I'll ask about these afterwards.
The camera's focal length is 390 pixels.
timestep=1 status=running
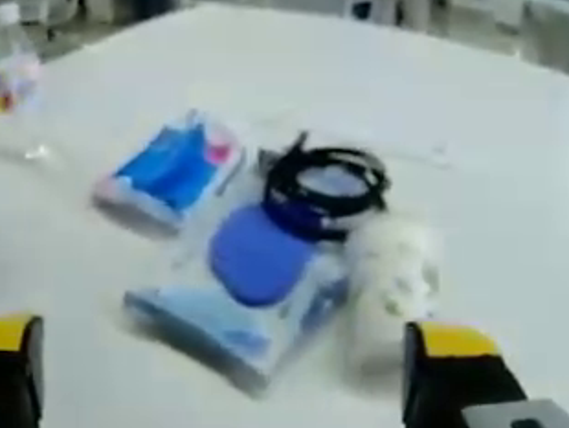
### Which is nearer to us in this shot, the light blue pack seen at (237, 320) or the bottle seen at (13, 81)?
the light blue pack

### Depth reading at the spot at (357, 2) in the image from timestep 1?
219.0 cm

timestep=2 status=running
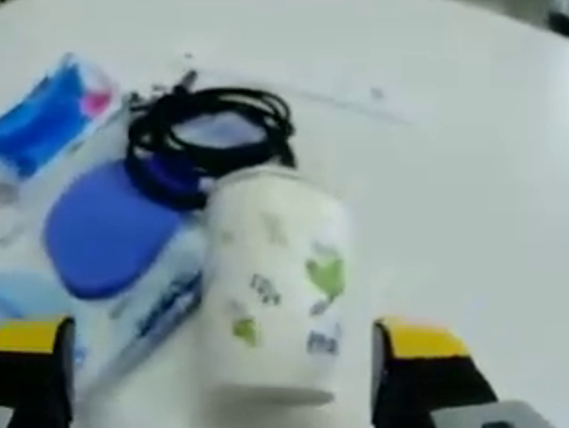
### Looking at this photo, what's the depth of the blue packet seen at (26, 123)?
23.3 cm

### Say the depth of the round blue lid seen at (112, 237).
19.0 cm

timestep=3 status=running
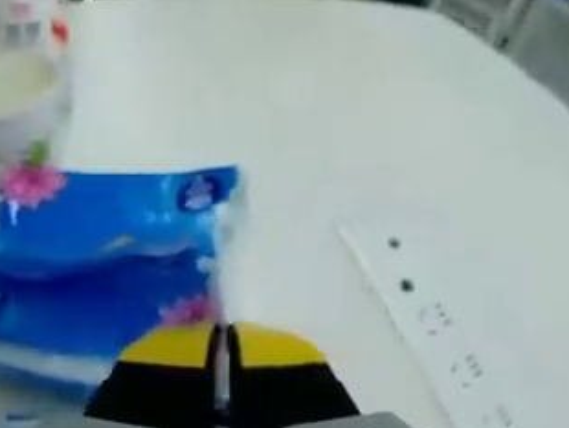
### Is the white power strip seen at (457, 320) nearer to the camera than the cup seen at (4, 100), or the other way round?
the cup

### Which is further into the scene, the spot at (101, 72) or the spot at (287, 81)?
the spot at (287, 81)

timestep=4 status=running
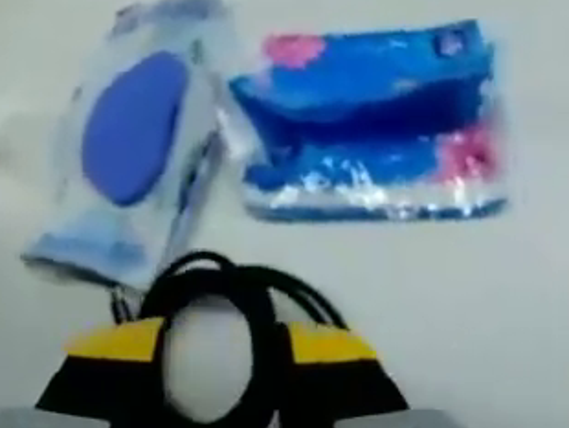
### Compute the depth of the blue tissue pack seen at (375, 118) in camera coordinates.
17.4 cm

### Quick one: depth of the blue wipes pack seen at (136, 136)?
22.5 cm

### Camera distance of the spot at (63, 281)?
22.1 cm

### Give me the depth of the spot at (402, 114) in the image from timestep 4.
17.0 cm

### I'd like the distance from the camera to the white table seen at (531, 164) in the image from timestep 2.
30.0 cm

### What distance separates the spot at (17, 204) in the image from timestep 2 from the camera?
20.6 cm

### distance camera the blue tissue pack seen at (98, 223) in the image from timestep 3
14.7 cm

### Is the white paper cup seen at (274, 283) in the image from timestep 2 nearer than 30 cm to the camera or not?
yes

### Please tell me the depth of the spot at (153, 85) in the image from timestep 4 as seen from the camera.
23.5 cm

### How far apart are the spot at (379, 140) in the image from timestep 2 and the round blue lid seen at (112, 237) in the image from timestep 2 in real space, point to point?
20.8 cm

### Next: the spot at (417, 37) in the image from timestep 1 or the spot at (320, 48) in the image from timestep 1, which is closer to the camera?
the spot at (320, 48) in the image from timestep 1

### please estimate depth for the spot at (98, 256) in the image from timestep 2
18.1 cm

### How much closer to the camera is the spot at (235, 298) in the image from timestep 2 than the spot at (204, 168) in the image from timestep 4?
8.2 cm

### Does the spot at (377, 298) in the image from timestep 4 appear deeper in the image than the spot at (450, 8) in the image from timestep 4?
no

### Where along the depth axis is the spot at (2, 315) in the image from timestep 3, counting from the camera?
12.6 cm

